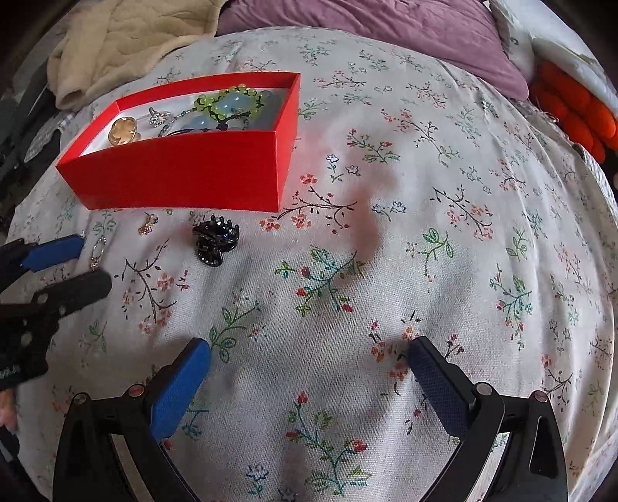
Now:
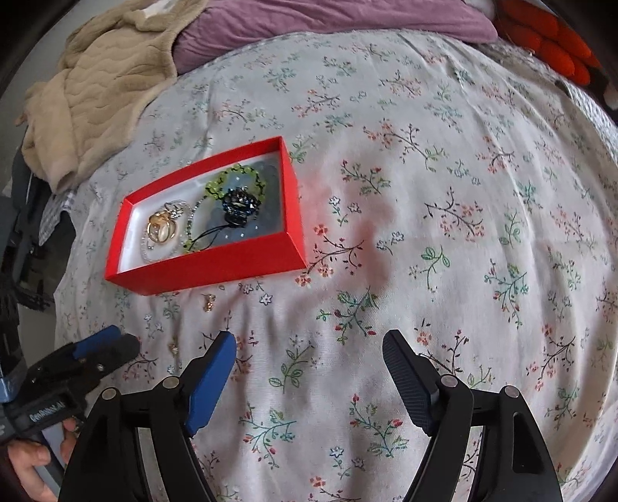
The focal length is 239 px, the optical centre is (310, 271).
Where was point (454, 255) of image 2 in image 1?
[460, 246]
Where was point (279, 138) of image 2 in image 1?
[296, 75]
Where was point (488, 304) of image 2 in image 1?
[491, 312]
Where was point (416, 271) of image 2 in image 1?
[414, 250]
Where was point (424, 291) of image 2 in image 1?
[420, 276]
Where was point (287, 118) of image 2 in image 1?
[306, 85]
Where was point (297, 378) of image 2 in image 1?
[228, 350]
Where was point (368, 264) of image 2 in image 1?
[358, 227]
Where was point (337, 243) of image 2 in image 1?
[323, 197]
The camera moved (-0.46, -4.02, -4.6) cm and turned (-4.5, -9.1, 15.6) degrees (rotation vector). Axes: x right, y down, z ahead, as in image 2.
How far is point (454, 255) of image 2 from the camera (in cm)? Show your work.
Same point in image 1: (460, 246)
Lens distortion: too large to triangulate
Depth by eye ≈ 15.6 cm
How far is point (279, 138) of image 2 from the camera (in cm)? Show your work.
Same point in image 1: (296, 75)
Lens distortion: too large to triangulate
Depth by eye ≈ 16.6 cm
